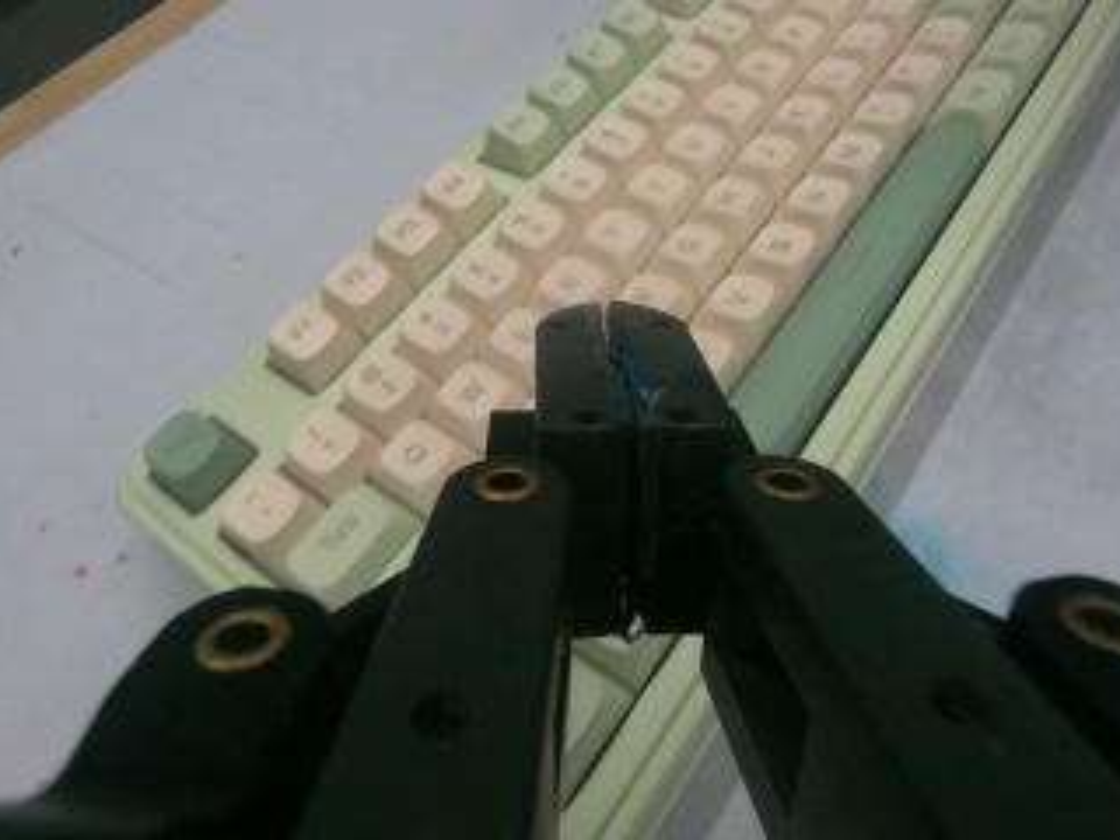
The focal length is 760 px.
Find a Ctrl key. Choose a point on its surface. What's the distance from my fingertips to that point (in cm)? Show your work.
Where the fingertips would meet: at (598, 388), depth ≈ 10.8 cm
Ctrl key: at (201, 456), depth ≈ 16.8 cm
Ahead = object depth - fingertip depth = 16.8 - 10.8 = 6.0 cm
Right of the fingertips ≈ -8.5 cm
Down from the fingertips ≈ 1.2 cm
Distance = sqrt(ahead^2 + right^2 + down^2) = sqrt(6.0^2 + (-8.5)^2 + 1.2^2) = 10.5 cm
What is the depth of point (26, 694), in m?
0.185
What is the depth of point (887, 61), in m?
0.216
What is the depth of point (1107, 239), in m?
0.199
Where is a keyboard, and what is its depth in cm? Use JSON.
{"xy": [761, 169], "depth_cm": 19.6}
